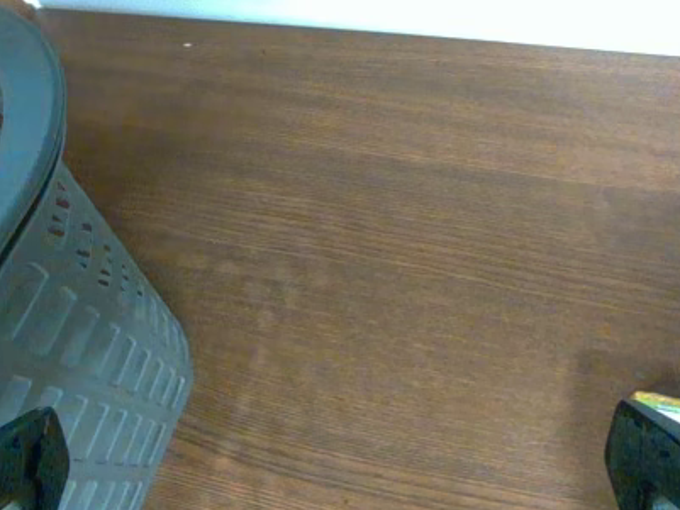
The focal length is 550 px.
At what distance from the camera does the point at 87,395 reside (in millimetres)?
250

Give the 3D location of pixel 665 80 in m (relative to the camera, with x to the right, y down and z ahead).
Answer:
(0.292, -0.157, 0.485)

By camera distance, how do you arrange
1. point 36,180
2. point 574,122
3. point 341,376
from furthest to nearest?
point 574,122 > point 341,376 > point 36,180

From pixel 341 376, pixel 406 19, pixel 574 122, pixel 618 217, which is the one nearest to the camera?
pixel 341 376

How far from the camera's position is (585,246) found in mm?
430

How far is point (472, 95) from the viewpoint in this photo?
0.504 metres

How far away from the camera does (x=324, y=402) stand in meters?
0.403

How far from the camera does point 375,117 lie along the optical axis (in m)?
0.507

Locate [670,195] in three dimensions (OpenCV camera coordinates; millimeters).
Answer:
(266, -48, 439)

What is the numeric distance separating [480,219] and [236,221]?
8.14 inches

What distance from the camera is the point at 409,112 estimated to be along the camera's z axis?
0.505 metres

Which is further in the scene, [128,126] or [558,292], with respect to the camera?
[128,126]

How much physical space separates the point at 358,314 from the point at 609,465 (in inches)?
13.13

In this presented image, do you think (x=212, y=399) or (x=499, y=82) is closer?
(x=212, y=399)

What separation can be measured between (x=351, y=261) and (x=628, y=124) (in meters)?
0.268

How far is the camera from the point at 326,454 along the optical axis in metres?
0.388

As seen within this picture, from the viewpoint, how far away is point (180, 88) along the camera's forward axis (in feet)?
1.814

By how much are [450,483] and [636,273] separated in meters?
0.210

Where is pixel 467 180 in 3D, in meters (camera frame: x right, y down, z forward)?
(0.108, -0.064, 0.467)

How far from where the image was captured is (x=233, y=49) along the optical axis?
567 millimetres

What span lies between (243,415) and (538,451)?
0.680ft

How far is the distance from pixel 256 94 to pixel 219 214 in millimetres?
136

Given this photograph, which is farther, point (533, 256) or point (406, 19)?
point (406, 19)
